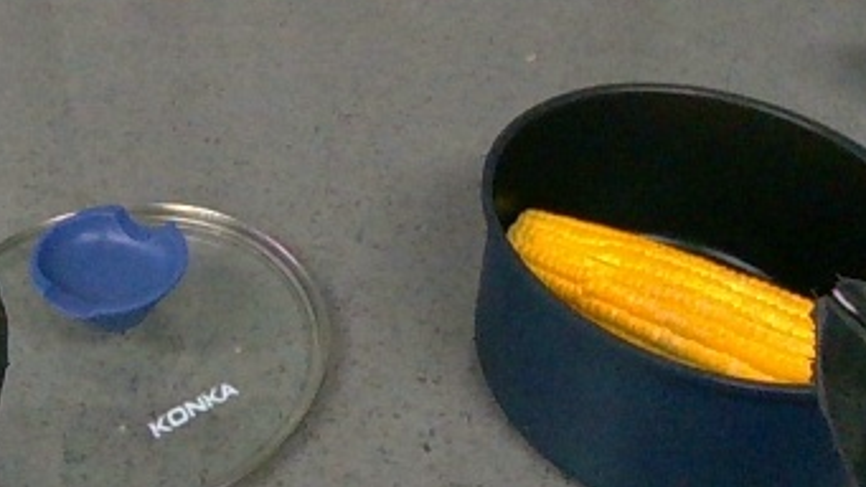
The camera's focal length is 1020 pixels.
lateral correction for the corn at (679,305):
right
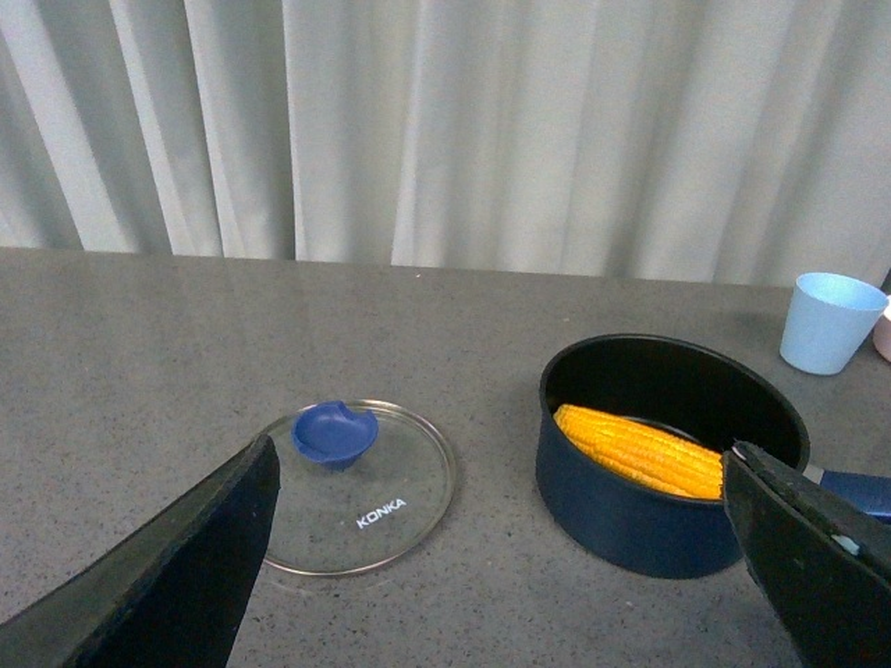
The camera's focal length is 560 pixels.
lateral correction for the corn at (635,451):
right
